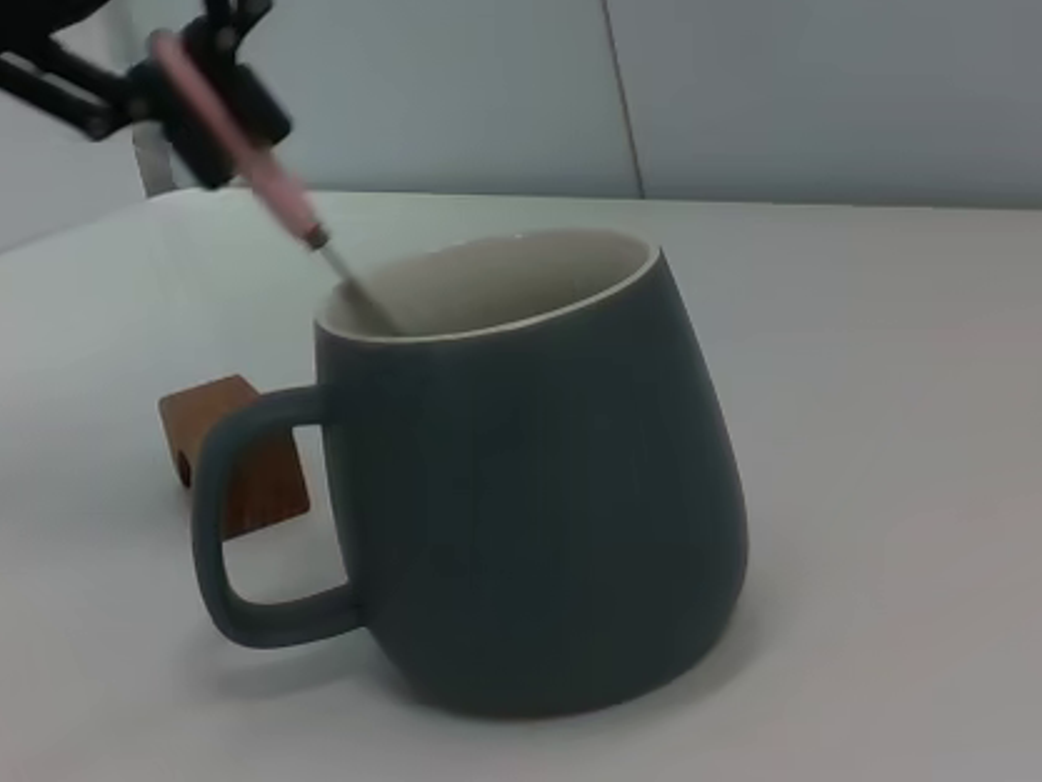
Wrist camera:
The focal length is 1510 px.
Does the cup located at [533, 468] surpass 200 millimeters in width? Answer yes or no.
no
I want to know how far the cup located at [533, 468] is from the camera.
31.1 centimeters
